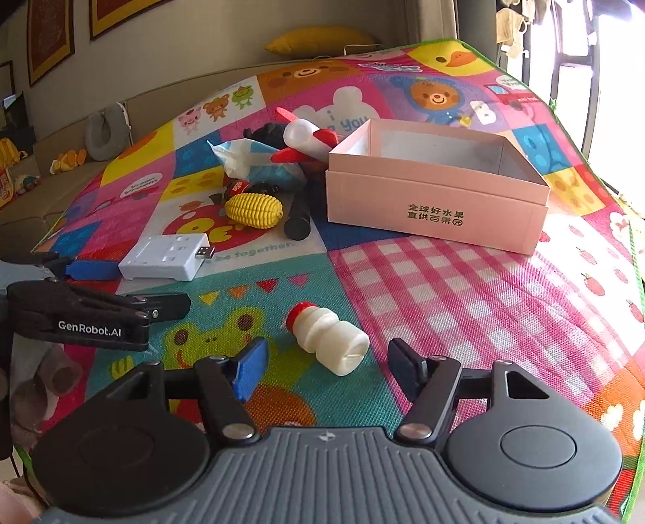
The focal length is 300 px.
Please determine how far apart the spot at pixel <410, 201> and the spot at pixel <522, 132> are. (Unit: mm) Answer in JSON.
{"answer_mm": 371}
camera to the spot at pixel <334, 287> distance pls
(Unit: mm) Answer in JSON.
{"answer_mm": 215}
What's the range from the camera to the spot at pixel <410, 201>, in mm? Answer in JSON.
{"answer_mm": 243}
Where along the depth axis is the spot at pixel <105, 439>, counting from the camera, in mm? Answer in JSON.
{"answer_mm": 43}
